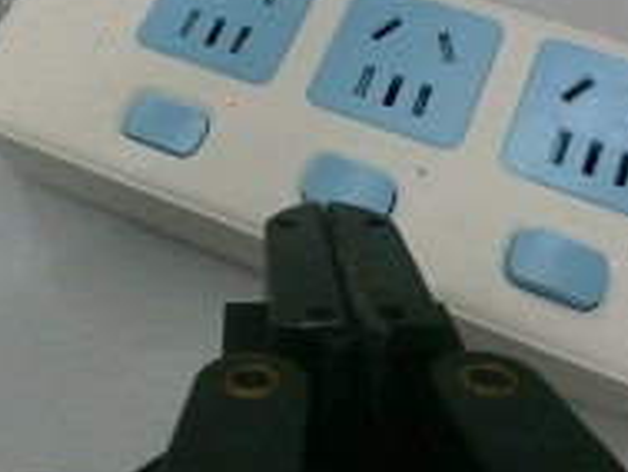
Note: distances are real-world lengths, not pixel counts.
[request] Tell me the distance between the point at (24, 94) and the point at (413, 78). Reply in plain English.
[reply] I get 3 in.
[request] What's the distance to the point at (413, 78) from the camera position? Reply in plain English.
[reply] It's 6 in away.
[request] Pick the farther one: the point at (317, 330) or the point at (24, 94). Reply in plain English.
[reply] The point at (24, 94) is the farther one.
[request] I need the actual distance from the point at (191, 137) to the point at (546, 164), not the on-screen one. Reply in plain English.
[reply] About 3 in apart.
